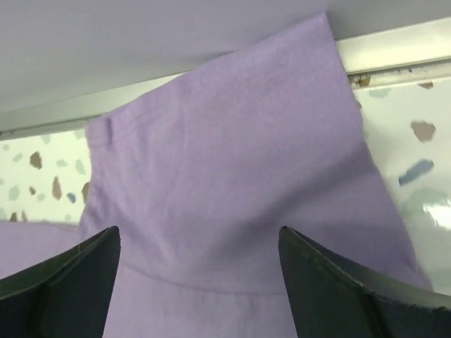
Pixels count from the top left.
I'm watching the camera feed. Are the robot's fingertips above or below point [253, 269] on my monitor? Above.
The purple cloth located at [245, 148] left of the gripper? No.
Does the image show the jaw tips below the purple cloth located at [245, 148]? Yes.
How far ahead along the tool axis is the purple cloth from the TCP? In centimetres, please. 6.2 centimeters.
